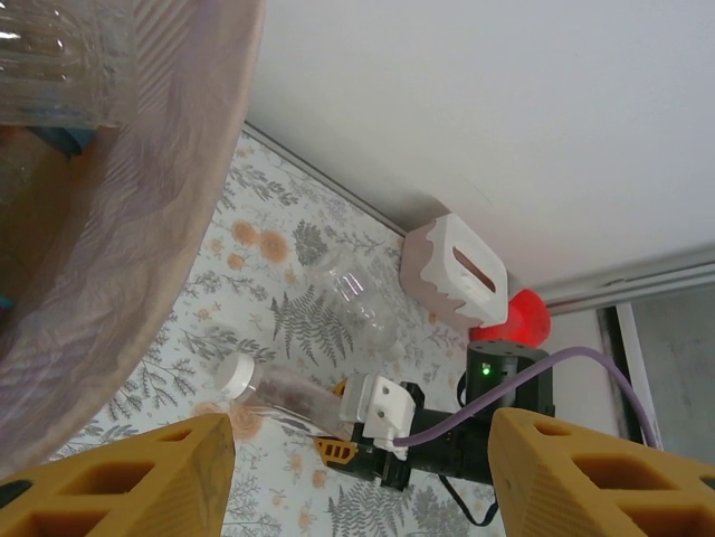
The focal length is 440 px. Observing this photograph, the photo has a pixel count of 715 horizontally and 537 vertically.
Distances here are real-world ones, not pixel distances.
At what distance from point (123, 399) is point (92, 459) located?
33.7cm

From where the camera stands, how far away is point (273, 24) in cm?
46.5

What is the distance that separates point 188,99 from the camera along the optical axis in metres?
0.140

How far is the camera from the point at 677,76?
0.484 metres

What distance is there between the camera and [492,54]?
1.560ft

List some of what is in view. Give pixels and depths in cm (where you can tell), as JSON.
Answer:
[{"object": "clear bottle", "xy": [56, 56]}, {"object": "white cap", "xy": [237, 375], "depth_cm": 39.0}]

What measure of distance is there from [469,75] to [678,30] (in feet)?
0.672

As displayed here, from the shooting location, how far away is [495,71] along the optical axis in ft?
1.619

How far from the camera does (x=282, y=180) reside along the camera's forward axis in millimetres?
559

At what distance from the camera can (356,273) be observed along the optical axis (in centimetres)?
61.8

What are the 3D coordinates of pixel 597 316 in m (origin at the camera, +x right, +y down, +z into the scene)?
(0.529, 0.102, 0.944)

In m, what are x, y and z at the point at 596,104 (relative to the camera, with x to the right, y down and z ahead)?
(0.292, -0.197, 0.524)

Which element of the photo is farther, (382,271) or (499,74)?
(382,271)

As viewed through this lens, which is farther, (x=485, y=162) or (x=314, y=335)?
(x=485, y=162)

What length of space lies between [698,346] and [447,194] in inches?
21.68

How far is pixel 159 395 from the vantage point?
0.384 m

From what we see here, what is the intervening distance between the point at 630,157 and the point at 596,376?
50.8 centimetres

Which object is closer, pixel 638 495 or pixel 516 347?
pixel 638 495
